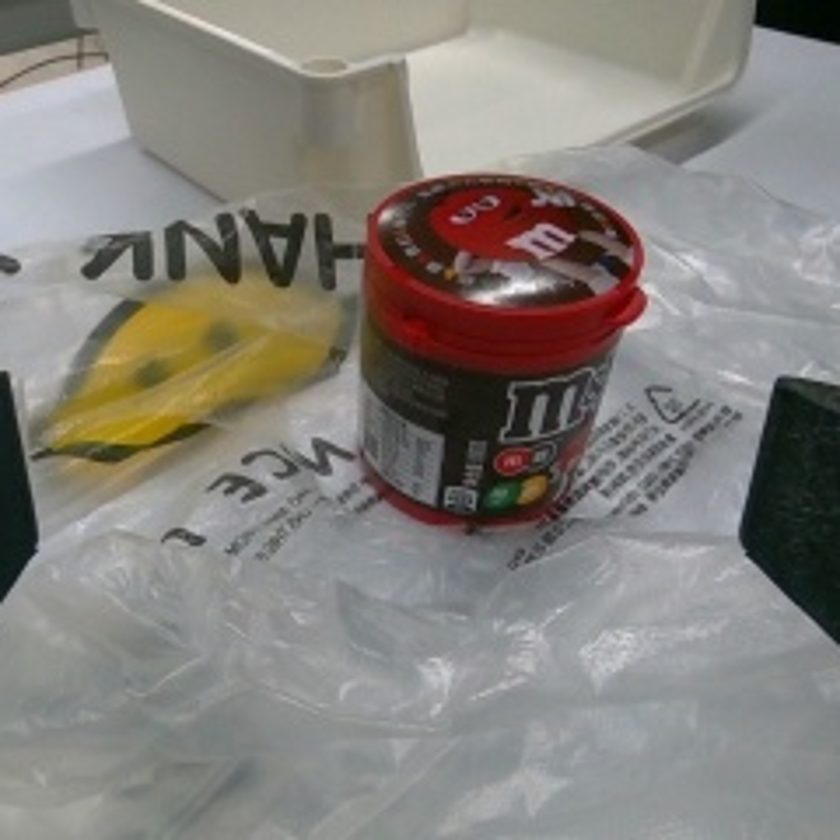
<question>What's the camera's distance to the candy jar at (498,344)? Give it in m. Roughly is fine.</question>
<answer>0.16</answer>
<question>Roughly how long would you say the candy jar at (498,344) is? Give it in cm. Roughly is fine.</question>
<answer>9</answer>
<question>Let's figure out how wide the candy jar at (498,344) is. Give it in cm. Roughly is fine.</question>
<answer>6</answer>
